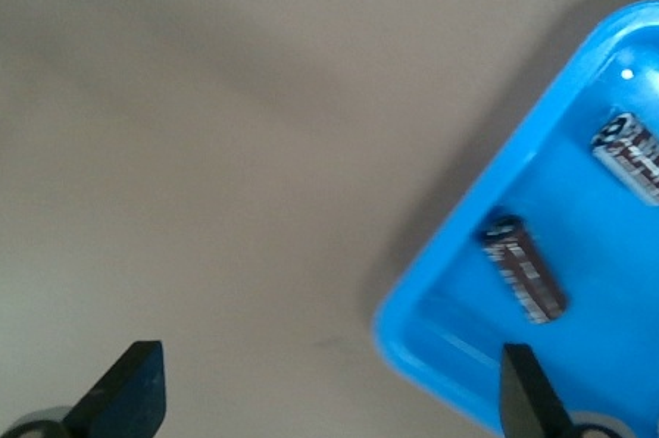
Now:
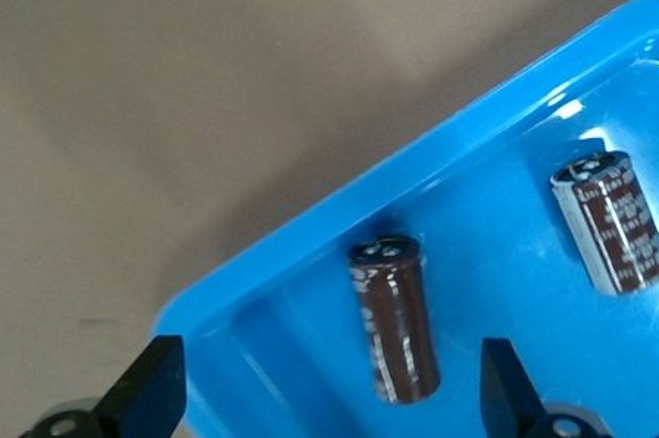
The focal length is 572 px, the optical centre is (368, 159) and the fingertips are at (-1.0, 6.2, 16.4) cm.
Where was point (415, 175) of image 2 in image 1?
[505, 175]
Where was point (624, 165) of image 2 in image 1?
[632, 123]
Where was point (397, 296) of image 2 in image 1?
[520, 255]
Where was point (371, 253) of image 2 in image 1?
[494, 234]
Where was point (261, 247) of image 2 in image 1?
[425, 256]
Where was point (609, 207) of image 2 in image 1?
[634, 152]
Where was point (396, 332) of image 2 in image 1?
[527, 278]
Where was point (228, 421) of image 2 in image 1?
[444, 372]
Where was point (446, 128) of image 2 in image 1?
[513, 143]
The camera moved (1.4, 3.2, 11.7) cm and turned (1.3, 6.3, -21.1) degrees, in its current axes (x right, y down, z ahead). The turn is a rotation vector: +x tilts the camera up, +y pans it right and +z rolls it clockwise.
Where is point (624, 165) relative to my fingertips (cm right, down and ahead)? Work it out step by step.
In image 1: (632, 123)
Lens distortion: small
With the camera's turn undone = (632, 123) rotated by (-1.3, -6.3, 21.1) degrees = (554, 219)
Disparity in x = 554 - 624 = -70 px
Pixels from centre = 554 - 368 = 186 px
Depth = (focal length * move right - pixels from centre * move ahead) / disparity = (572 * 1.4 - 186 * 11.7) / (-70) = (800.8 - 2176.2) / (-70) = -1375.4 / (-70) = 19.6 cm
Right of the camera = (x - centre x) * depth / focal length = (624 - 368) * 19.6 / 572 = 8.8 cm
Down from the camera = (y - centre y) * depth / focal length = (165 - 159) * 19.6 / 572 = 0.2 cm
From the fingertips = (right, down, depth) - fingertips = (8.8, 0.2, 19.6) - (-1.0, 6.2, 16.4) = (9.8, -6.0, 3.2) cm
Between the fingers? no
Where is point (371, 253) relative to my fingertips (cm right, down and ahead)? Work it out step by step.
In image 1: (494, 234)
Lens distortion: small
With the camera's turn undone = (494, 234) rotated by (-1.3, -6.3, 21.1) degrees = (394, 274)
Disparity in x = 394 - 371 = 23 px
Pixels from centre = 394 - 368 = 26 px
Depth = (focal length * move right - pixels from centre * move ahead) / disparity = (572 * 1.4 - 26 * 11.7) / 23 = (800.8 - 304.2) / 23 = 496.6 / 23 = 21.6 cm
Right of the camera = (x - centre x) * depth / focal length = (371 - 368) * 21.6 / 572 = 0.1 cm
Down from the camera = (y - centre y) * depth / focal length = (253 - 159) * 21.6 / 572 = 3.5 cm
From the fingertips = (right, down, depth) - fingertips = (0.1, 3.5, 21.6) - (-1.0, 6.2, 16.4) = (1.1, -2.7, 5.2) cm
Between the fingers? no
